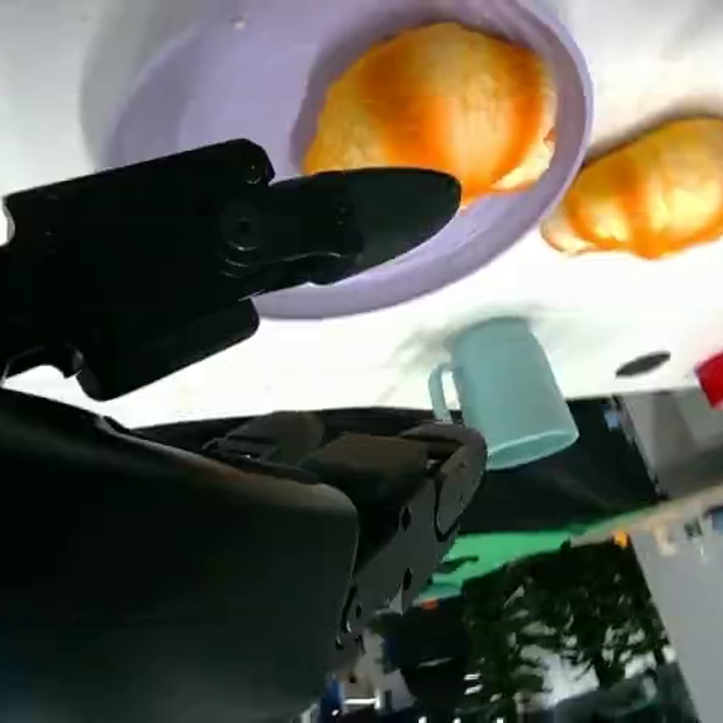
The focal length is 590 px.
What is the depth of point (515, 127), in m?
0.207
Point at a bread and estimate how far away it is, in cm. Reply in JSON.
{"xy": [449, 98], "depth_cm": 19.4}
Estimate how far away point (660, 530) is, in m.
2.234
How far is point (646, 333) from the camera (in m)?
0.528
